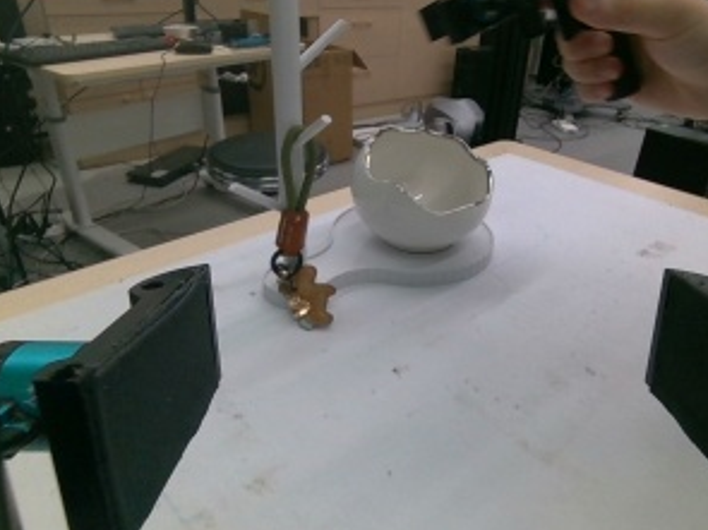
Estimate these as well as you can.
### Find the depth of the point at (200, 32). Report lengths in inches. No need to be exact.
It's roughly 69 inches from the lens.

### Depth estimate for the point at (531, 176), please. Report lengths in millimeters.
Roughly 735 millimeters.

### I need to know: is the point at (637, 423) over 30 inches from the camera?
no

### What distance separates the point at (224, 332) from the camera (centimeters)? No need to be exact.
Looks like 42 centimeters.

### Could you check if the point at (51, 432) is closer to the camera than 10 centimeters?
yes

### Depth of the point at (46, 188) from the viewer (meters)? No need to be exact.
Looks like 2.26 meters.

